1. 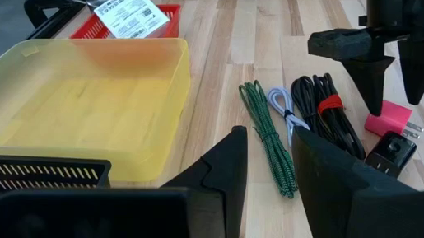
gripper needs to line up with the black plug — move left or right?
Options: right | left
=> right
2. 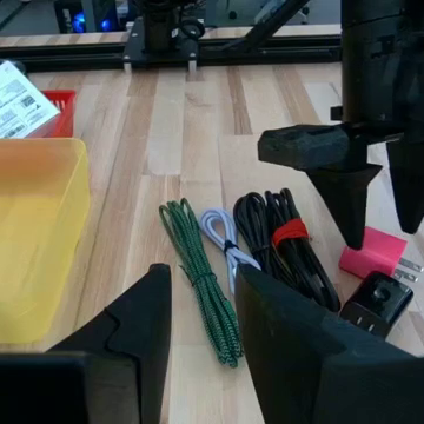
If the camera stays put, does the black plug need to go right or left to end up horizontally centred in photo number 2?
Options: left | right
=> left
